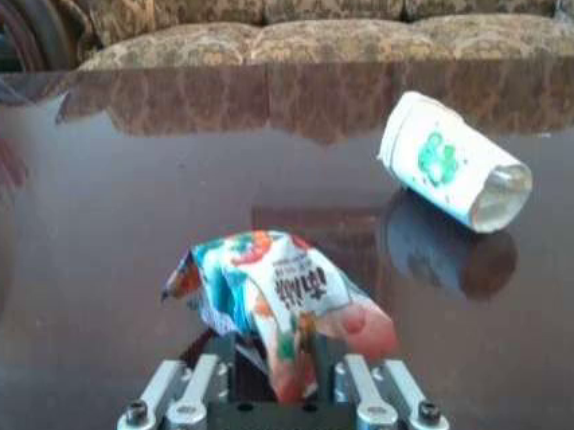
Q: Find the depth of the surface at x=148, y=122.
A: 0.588 meters
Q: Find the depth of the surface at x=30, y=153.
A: 0.508 meters
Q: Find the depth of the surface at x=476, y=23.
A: 1.424 meters
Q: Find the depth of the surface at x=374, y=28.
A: 1.345 meters
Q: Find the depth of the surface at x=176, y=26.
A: 1.575 meters
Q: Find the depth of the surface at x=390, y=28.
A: 1.368 meters
